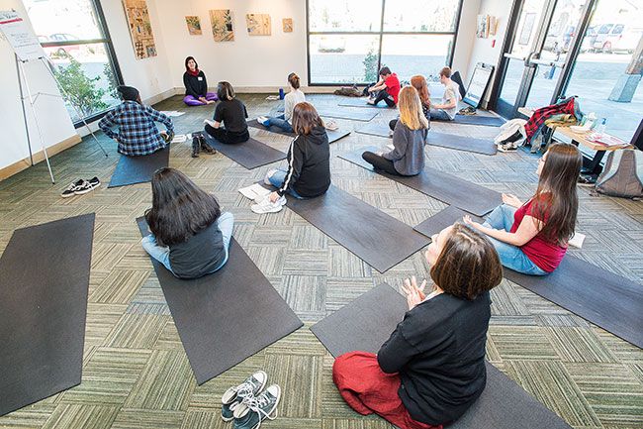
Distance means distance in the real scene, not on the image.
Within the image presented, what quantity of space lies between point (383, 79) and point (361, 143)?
2334 millimetres

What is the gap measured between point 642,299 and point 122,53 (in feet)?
24.2

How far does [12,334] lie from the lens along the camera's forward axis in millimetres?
1871

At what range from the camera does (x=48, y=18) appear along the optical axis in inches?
173

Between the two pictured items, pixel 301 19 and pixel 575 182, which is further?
pixel 301 19

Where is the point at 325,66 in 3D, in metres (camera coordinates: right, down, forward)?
(0.10, -3.35, 7.23)

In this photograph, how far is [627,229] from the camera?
106 inches

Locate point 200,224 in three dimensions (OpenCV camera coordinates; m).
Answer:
(-0.75, 0.06, 1.97)

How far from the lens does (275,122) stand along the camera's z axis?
5.00 meters

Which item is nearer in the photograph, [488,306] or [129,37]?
[488,306]

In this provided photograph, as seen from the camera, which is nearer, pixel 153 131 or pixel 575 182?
pixel 575 182

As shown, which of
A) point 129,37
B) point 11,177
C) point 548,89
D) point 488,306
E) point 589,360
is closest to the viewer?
point 488,306

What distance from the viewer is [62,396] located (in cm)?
157

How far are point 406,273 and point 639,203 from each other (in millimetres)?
2637

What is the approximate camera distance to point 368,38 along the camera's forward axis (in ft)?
22.4

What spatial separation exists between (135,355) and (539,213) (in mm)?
2429

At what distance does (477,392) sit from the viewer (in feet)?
4.38

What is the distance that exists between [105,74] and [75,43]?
0.68 metres

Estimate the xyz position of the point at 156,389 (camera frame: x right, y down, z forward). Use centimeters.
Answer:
(-82, 87, 158)

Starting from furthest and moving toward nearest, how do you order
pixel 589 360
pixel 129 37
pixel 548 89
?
pixel 129 37, pixel 548 89, pixel 589 360

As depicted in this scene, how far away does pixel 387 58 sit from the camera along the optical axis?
23.1ft

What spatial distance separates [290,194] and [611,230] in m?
2.85

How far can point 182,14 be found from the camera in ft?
21.5
